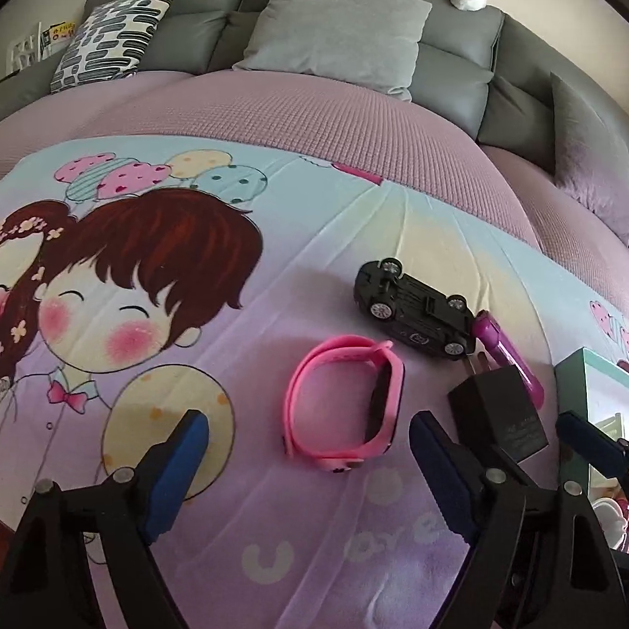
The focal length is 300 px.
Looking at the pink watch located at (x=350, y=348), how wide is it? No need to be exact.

About 5 cm.

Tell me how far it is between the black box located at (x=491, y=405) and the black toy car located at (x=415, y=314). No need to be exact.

About 6 cm.

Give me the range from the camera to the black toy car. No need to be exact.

About 14 cm.

